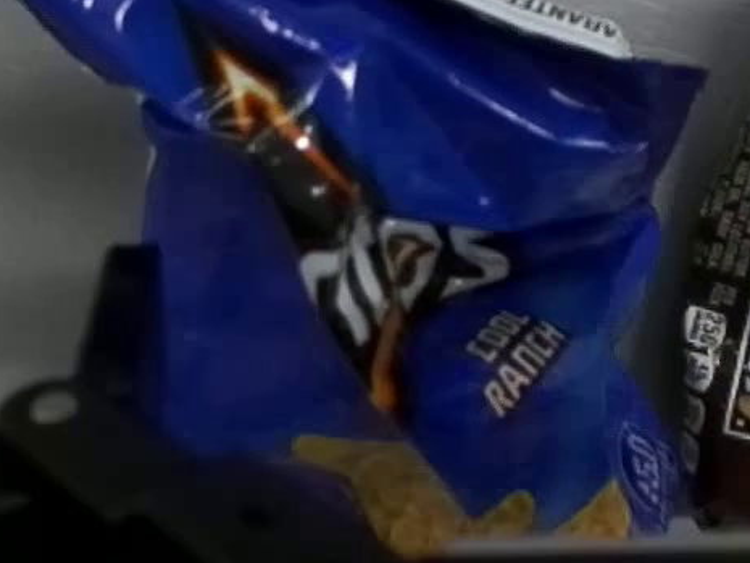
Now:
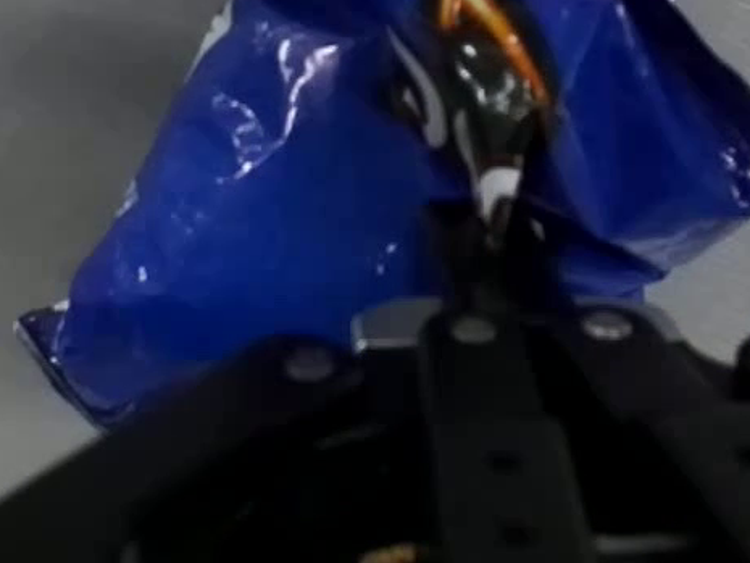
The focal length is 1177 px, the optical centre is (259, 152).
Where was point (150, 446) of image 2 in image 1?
on the gripper
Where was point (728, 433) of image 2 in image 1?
on the gripper
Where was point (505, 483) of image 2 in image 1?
on the gripper
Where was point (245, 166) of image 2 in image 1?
out of view
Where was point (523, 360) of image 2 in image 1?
on the gripper
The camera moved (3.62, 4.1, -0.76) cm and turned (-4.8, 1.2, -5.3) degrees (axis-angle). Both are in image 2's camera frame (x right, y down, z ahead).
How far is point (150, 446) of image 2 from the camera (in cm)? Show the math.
In image 1: it moves with the camera, so can't triangulate
Depth by eye ≈ 10.7 cm
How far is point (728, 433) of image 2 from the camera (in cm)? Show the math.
In image 1: it moves with the camera, so can't triangulate
Depth by eye ≈ 9.9 cm
